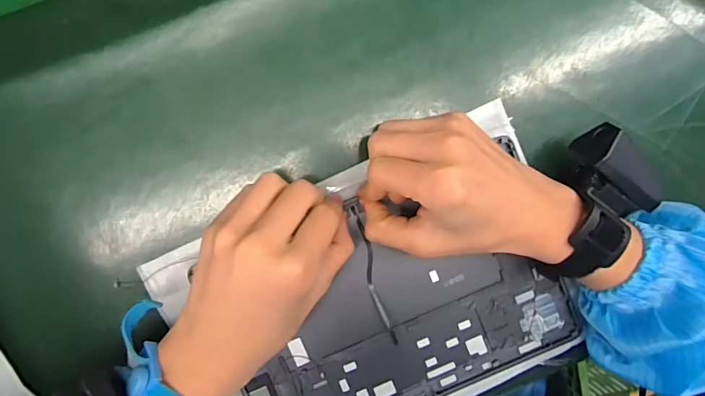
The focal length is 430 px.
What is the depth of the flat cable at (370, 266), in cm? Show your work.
Endpoints: (354, 206), (393, 343)
True size ≈ 10.6 cm
Apparent size = √((393 − 354)² + (343 − 206)²) = 142 px
Distance from the camera = focal length × true size ÷ apparent size = 430 × 10.6 ÷ 142 = 32.1 cm
